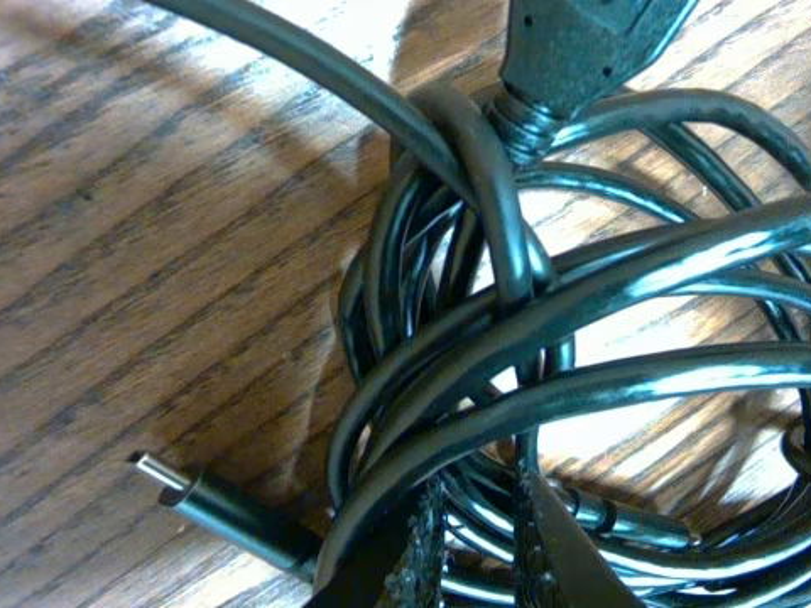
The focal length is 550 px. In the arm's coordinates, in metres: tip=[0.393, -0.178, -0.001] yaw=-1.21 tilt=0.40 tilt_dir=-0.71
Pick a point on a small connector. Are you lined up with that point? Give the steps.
Small connector: pixel (198, 495)
Going straight down, the gripper lands at: (477, 499)
Error right in the image ≈ -0.043 m
Error up in the image ≈ 0.008 m
Image right, in the arm's axes = (cos(yaw), sin(yaw)) = (cos(-1.21), sin(-1.21)) = (0.353, -0.936)
Image up, in the arm's axes = (-sin(yaw), cos(yaw)) = (0.936, 0.353)
Move = error right × image right + error up × image up = -0.043 × (0.353, -0.936) + 0.008 × (0.936, 0.353) = (-0.008, 0.043) m
New position = tip + move = (0.393, -0.178) + (-0.008, 0.043) = (0.385, -0.135) m
Length of the move = √((-0.008)² + 0.043²) = 0.044 m
Lined up (within 0.02 m)? 0.044 ≥ 0.02, so no
